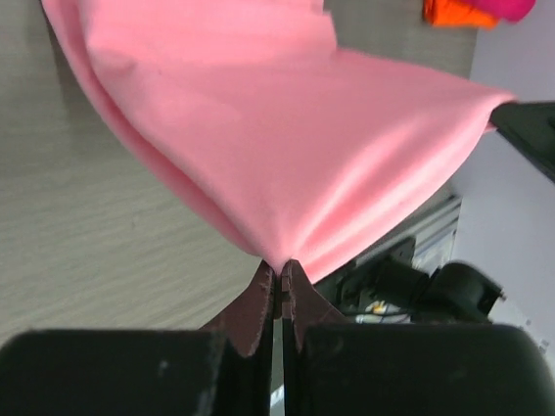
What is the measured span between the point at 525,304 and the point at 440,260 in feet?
0.559

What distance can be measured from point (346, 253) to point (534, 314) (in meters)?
0.716

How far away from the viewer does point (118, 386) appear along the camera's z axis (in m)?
0.030

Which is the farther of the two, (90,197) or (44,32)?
(90,197)

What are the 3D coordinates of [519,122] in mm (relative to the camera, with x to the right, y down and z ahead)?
(164, -58, 254)

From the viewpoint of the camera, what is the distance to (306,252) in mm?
149

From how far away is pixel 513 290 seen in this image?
0.711 metres

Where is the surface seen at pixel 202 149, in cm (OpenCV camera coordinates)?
(-3.4, -2.7, 17.7)

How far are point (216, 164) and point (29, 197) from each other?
117 millimetres

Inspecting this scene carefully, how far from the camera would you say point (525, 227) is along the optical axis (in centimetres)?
67.4

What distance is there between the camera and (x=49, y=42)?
201 millimetres

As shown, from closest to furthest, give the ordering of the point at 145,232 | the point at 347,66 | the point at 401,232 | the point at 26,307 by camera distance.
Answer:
the point at 26,307 → the point at 145,232 → the point at 347,66 → the point at 401,232

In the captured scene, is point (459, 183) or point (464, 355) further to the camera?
point (459, 183)

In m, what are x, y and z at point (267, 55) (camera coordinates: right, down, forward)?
(-0.007, -0.108, 0.274)

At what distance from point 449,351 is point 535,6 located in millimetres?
732

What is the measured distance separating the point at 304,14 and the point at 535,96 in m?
0.494

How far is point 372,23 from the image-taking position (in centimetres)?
39.5

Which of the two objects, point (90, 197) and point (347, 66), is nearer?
point (90, 197)

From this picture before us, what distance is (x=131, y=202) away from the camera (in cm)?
25.5

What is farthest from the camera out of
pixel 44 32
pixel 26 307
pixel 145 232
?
pixel 145 232

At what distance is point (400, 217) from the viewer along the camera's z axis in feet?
0.604

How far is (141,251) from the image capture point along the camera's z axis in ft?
0.883

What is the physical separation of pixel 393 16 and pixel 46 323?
16.87 inches
